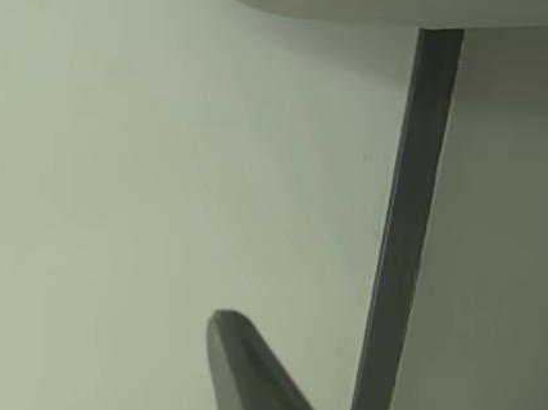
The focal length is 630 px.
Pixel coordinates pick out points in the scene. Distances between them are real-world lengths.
The straight-line distance between the point at 443,221 and the point at 109,101 is 0.369 metres.
Looking through the camera, the point at 247,279 is about 0.674 metres away.
The 3D distance between the point at 247,279 and the point at 145,73 comes to 0.235 metres.
